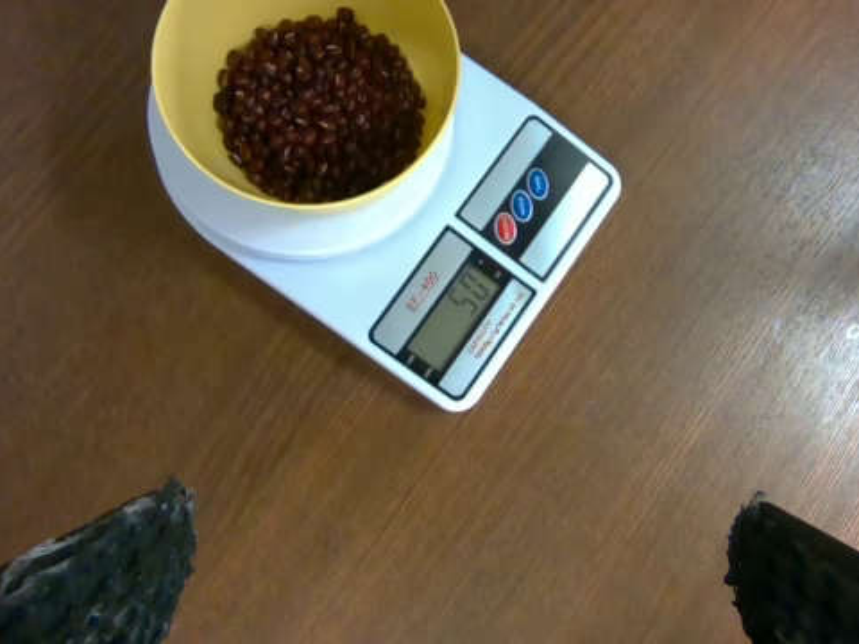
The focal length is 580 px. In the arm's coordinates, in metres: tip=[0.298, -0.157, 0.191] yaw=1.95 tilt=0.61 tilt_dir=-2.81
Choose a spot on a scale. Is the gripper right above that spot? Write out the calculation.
Scale: pixel (425, 274)
Spot straight below the gripper: (453, 448)
Error right in the picture ≈ -0.015 m
Error up in the picture ≈ 0.084 m
Picture right, in the arm's axes = (cos(yaw), sin(yaw)) = (cos(1.95), sin(1.95)) = (-0.370, 0.929)
Picture up, in the arm's axes = (-sin(yaw), cos(yaw)) = (-0.929, -0.370)
Move = error right * picture right + error up * picture up = -0.015 * (-0.370, 0.929) + 0.084 * (-0.929, -0.370) = (-0.072, -0.045) m
Goal = tip + move = (0.298, -0.157) + (-0.072, -0.045) = (0.226, -0.202) m
Distance to move = sqrt((-0.072)^2 + (-0.045)^2) = 0.085 m
Lined up (within 0.02 m)? 0.085 >= 0.02, so no
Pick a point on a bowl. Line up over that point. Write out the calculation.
Bowl: pixel (206, 27)
Spot straight below the gripper: (453, 448)
Error right in the picture ≈ -0.107 m
Error up in the picture ≈ 0.176 m
Picture right, in the arm's axes = (cos(yaw), sin(yaw)) = (cos(1.95), sin(1.95)) = (-0.370, 0.929)
Picture up, in the arm's axes = (-sin(yaw), cos(yaw)) = (-0.929, -0.370)
Move = error right * picture right + error up * picture up = -0.107 * (-0.370, 0.929) + 0.176 * (-0.929, -0.370) = (-0.124, -0.165) m
Goal = tip + move = (0.298, -0.157) + (-0.124, -0.165) = (0.174, -0.322) m
Distance to move = sqrt((-0.124)^2 + (-0.165)^2) = 0.206 m
Lined up to begin with (within 0.02 m)? 0.206 >= 0.02, so no
